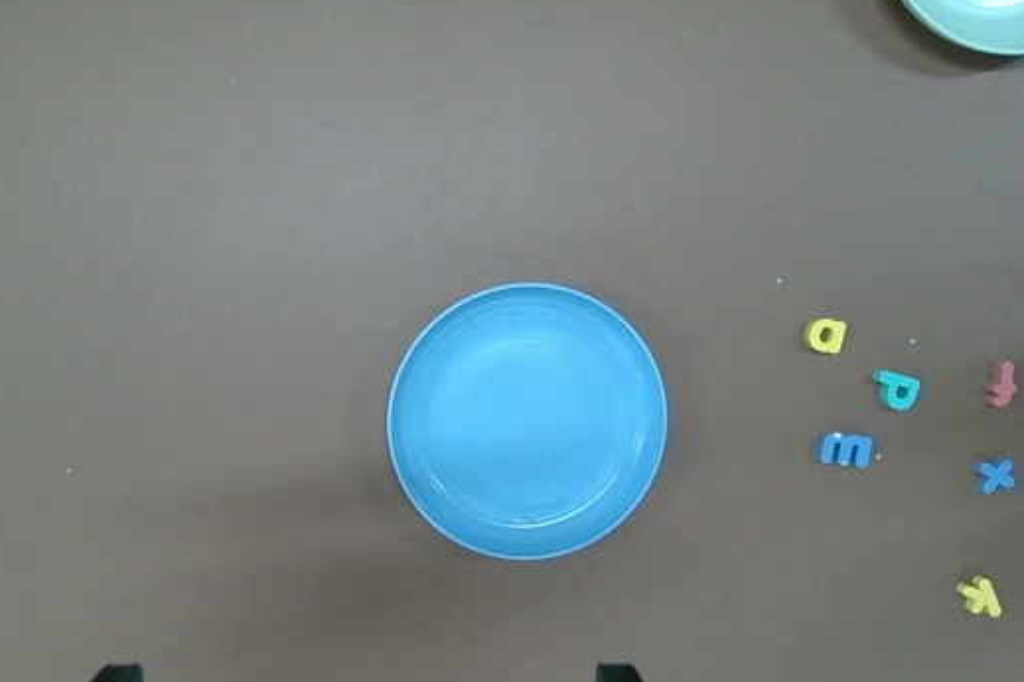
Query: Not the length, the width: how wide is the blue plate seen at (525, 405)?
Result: I'd estimate 0.194 meters.
